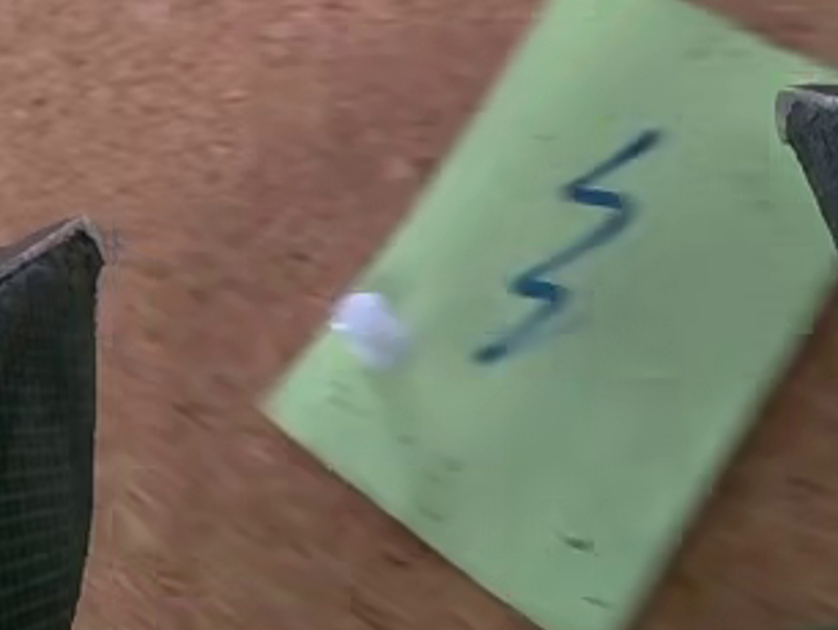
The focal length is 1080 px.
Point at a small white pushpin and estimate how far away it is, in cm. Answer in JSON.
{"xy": [365, 321], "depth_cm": 15.2}
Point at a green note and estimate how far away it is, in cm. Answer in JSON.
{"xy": [609, 275], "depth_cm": 15.0}
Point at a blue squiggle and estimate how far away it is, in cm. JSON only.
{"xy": [535, 283], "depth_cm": 15.1}
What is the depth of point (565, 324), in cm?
14.7
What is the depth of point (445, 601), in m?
0.13
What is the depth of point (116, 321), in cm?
16.0
